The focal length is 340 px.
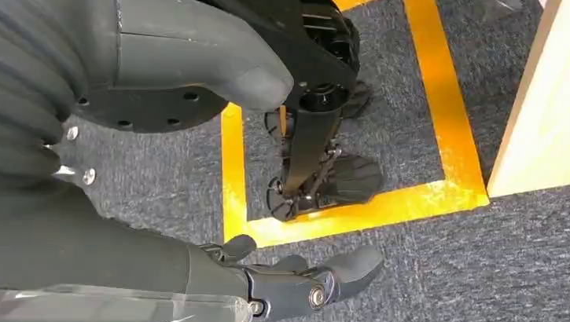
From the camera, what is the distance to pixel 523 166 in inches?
20.03

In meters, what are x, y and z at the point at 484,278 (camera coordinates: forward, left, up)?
(0.627, -0.380, -0.224)

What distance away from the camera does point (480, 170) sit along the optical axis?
0.69 meters

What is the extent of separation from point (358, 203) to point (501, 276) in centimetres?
30.7

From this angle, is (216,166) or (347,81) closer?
(347,81)

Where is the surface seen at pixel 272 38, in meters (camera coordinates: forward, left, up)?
(0.266, 0.010, 0.095)

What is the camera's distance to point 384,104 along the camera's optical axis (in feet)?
2.76

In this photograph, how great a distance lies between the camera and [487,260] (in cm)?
63.5

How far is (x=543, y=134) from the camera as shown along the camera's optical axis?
408mm

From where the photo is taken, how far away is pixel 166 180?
1.06m

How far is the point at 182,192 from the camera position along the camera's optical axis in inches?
40.07

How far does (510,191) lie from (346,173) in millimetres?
331

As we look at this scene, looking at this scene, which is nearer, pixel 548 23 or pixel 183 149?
pixel 548 23

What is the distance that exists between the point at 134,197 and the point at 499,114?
103.8cm

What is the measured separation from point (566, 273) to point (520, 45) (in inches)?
19.47

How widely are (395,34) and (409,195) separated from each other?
0.44 m

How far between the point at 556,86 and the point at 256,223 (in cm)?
69.6

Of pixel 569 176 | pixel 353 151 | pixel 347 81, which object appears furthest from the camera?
pixel 353 151

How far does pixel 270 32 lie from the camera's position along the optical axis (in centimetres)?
26.0

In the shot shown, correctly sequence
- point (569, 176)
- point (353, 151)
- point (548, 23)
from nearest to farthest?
1. point (548, 23)
2. point (569, 176)
3. point (353, 151)

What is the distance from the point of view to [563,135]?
0.41 metres

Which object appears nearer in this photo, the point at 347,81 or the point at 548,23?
the point at 548,23

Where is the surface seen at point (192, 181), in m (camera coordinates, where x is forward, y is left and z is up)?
(1.018, 0.275, -0.063)
